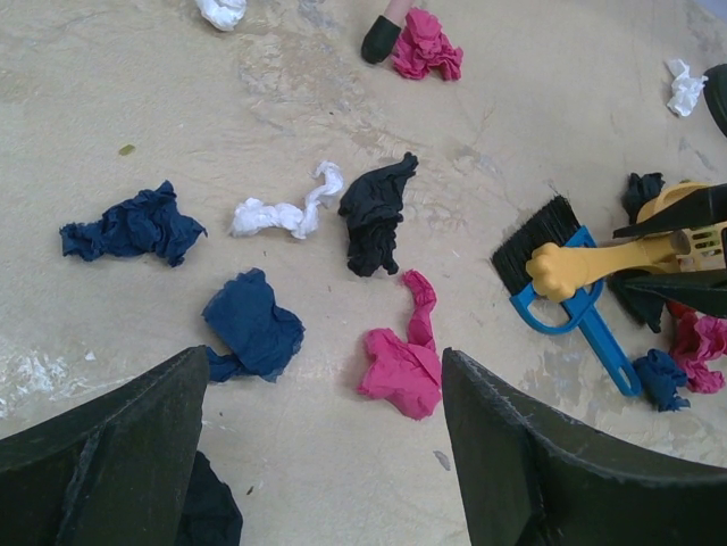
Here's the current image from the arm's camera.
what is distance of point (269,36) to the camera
About 29.8 cm from the camera.
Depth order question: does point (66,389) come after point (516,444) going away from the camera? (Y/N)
Y.
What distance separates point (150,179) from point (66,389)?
My estimate is 10.5 cm.
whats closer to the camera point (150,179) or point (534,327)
That's point (150,179).
